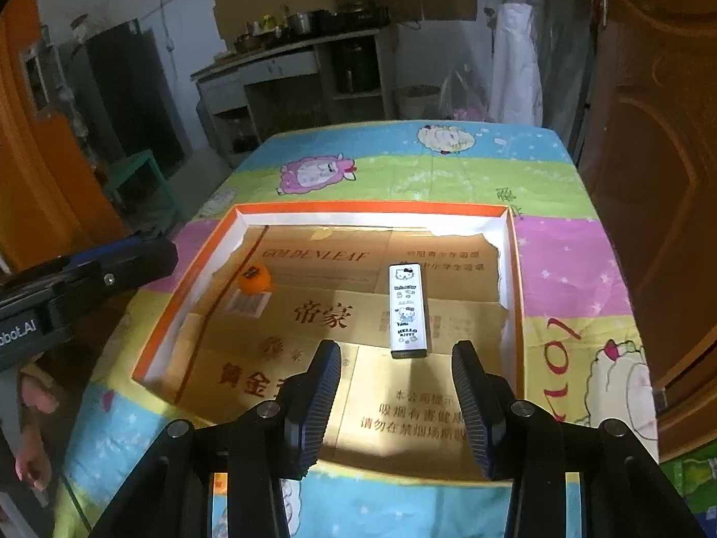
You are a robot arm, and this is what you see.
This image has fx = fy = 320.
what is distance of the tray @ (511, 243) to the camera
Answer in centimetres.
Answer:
Roughly 25.3 centimetres from the viewpoint.
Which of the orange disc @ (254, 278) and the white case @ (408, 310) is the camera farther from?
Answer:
The farther one is the orange disc.
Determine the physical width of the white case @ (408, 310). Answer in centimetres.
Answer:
2.7 centimetres, roughly.
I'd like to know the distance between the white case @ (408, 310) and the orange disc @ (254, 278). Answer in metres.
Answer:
Close to 0.143 metres.
